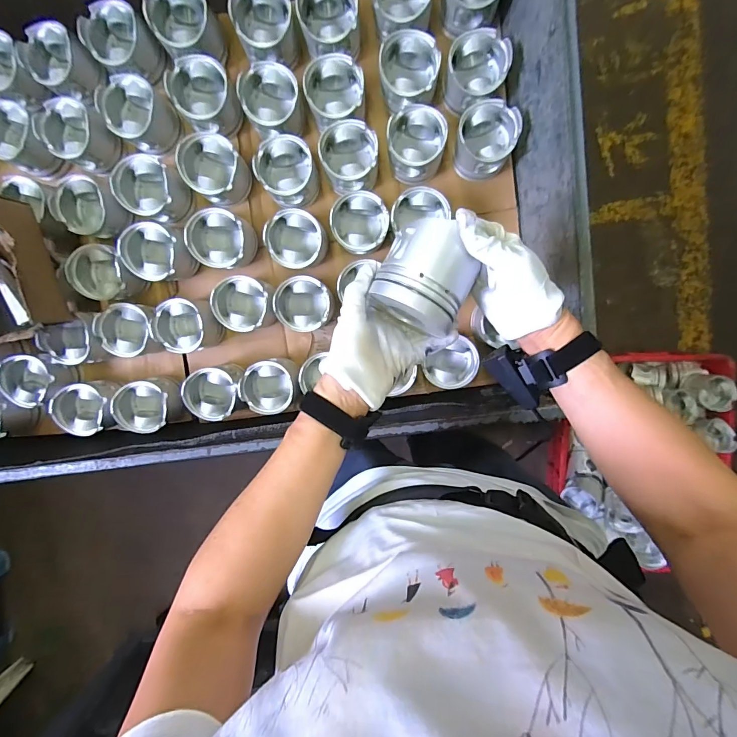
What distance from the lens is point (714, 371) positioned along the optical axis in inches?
41.86

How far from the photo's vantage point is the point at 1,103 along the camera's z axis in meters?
0.635

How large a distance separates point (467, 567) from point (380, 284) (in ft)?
0.844

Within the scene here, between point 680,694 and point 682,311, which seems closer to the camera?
point 680,694

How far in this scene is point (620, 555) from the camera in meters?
0.336

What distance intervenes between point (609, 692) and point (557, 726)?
0.086 feet

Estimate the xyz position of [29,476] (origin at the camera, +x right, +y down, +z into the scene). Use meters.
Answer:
(-0.514, 0.164, 0.602)

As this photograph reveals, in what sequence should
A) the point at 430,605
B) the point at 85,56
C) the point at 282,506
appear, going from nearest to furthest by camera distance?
the point at 430,605, the point at 282,506, the point at 85,56

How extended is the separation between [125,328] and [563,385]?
2.382ft

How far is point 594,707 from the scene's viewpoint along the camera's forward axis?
0.515 feet

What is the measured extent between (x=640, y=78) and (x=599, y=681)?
1500mm

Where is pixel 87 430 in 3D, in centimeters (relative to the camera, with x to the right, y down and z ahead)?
(-49.9, 11.0, 70.3)

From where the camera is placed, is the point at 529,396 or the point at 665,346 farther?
the point at 665,346

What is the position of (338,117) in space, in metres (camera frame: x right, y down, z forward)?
(-0.048, -0.403, 0.635)

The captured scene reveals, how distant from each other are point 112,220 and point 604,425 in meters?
0.762

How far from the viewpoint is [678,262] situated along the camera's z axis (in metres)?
1.175

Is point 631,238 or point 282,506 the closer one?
point 282,506

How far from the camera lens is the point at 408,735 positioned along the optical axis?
0.161 m

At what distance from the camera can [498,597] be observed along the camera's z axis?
0.217m

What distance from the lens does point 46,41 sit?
25.06 inches

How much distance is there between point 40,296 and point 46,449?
1.114ft

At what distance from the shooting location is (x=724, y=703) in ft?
0.503

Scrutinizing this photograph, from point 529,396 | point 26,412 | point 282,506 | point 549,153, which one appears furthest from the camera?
point 26,412
